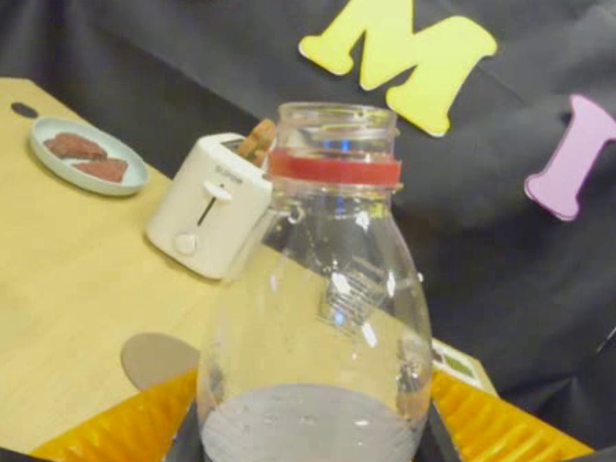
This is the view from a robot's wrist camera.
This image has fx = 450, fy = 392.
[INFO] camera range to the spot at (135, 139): 84.3 centimetres
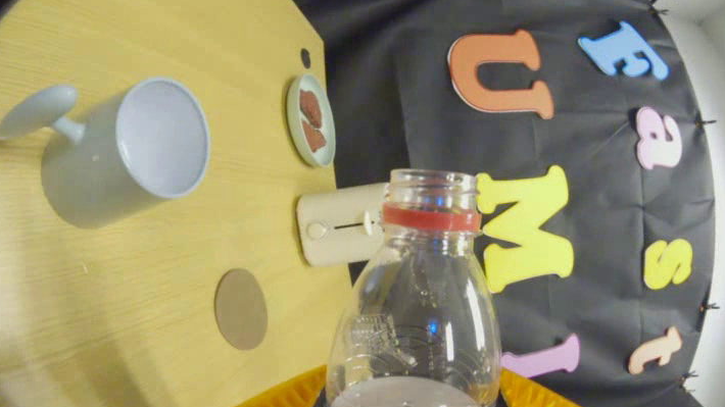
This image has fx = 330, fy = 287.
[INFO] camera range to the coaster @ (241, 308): 33.7 centimetres
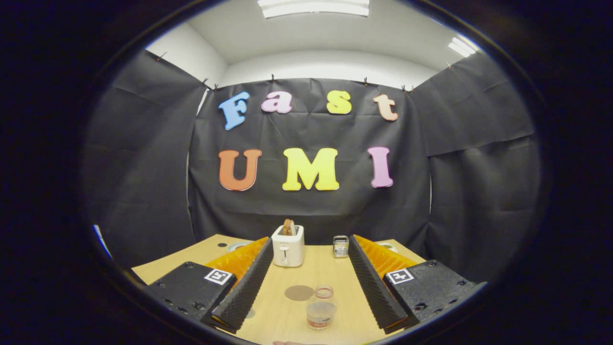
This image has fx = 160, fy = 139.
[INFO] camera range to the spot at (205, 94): 100.6 centimetres
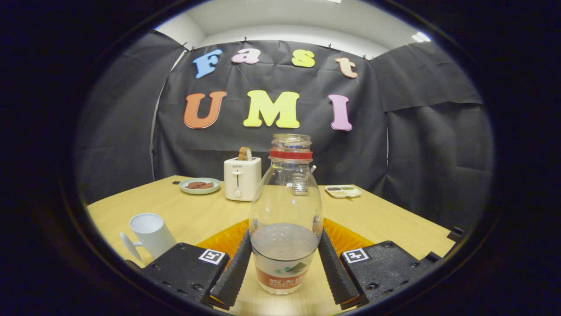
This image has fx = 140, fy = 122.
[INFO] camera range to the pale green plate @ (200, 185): 58.0 centimetres
